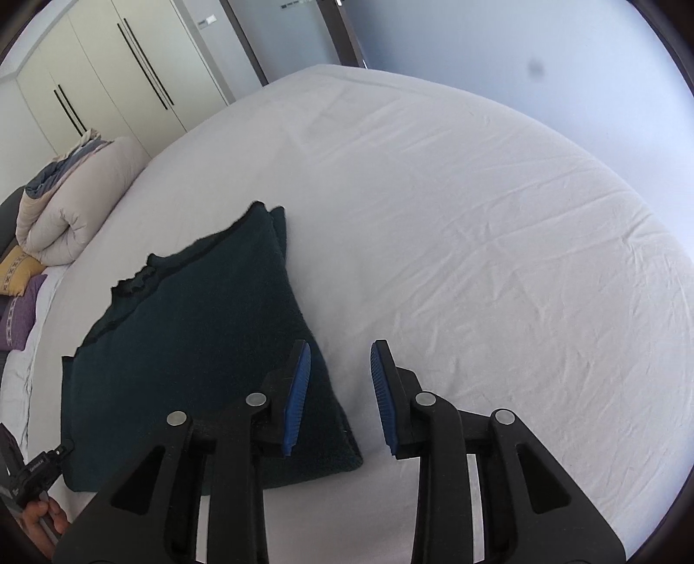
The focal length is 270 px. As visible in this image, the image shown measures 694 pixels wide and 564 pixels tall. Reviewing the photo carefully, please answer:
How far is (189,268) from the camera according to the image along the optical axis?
323mm

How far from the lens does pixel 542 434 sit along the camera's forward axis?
12.1 cm

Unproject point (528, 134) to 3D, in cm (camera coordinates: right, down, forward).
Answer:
(29.0, -22.6, 29.1)

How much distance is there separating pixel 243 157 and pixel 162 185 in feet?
1.222

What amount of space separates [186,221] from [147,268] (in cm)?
12.5

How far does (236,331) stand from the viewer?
241 millimetres

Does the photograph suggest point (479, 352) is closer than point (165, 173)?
Yes

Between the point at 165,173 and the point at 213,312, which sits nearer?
the point at 213,312

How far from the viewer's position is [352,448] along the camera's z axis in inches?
6.34

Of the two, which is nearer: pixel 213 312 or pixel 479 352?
pixel 479 352

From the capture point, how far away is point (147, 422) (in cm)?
21.3

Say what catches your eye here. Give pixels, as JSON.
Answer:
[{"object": "rolled beige duvet", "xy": [70, 208]}]

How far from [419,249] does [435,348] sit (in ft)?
0.318

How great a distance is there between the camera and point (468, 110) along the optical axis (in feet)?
1.221

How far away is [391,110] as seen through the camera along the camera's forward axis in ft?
1.442

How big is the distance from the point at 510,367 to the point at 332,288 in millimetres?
171

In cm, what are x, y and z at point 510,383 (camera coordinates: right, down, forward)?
(12.2, 7.2, 15.4)

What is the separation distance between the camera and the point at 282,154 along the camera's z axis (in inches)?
19.07
